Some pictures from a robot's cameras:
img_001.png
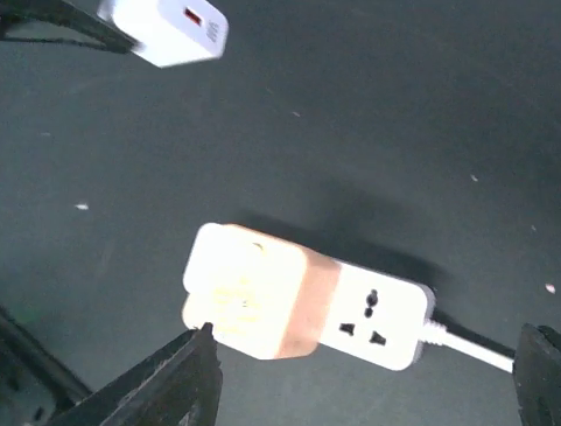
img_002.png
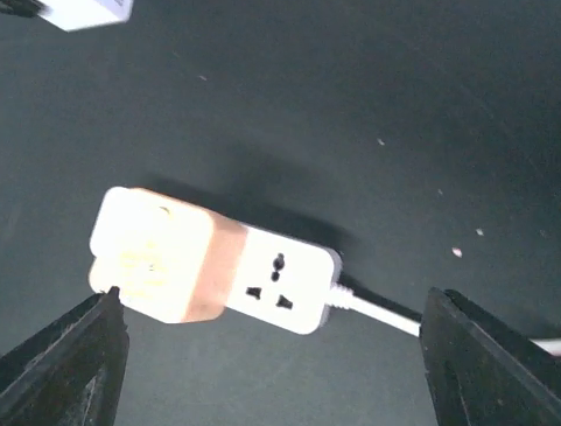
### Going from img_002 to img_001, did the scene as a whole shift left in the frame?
No.

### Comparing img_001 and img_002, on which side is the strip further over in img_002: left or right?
Left.

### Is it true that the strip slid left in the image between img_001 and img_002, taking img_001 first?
Yes.

